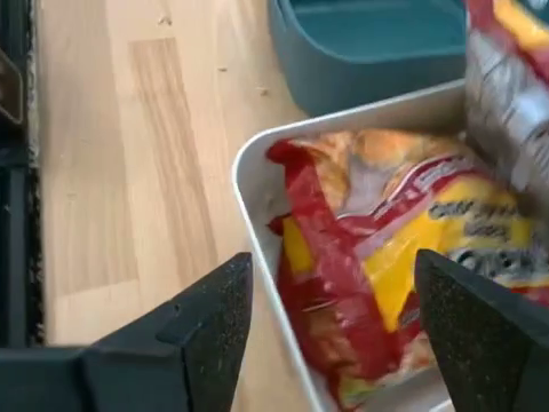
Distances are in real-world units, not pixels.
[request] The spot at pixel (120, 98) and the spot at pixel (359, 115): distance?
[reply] 17.0 cm
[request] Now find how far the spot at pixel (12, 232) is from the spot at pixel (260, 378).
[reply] 16.6 cm
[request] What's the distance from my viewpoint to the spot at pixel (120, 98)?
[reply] 26.6 cm
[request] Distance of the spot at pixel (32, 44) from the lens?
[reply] 27.6 cm
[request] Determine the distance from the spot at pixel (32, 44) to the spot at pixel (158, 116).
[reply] 10.8 cm
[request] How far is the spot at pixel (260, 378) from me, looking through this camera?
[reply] 20.5 cm
